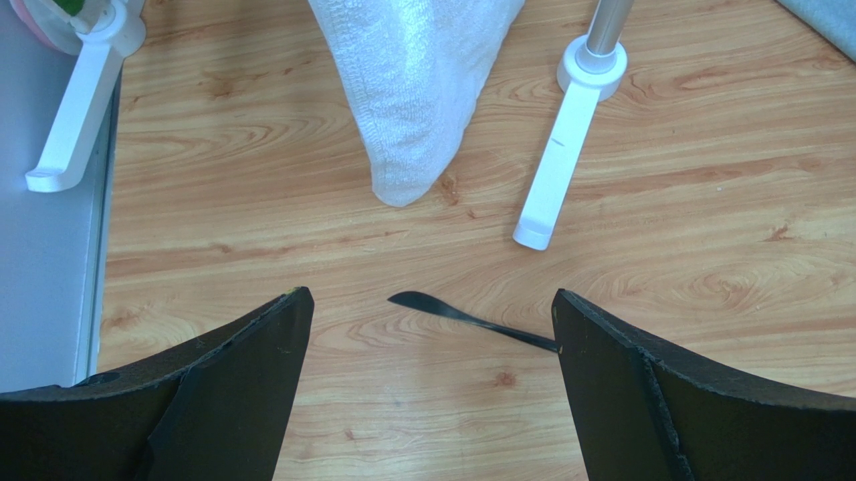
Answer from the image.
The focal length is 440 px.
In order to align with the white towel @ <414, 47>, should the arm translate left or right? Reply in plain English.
Confirmed: left.
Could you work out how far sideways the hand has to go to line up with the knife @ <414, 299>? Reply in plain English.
I'd say 17 mm to the left.
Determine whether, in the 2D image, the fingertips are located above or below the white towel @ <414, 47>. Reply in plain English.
The fingertips appear below the white towel @ <414, 47> in the 2D image.
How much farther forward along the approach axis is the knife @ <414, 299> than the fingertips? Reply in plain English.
120 mm in the pointing direction.
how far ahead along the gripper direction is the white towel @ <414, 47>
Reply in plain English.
137 mm or so.
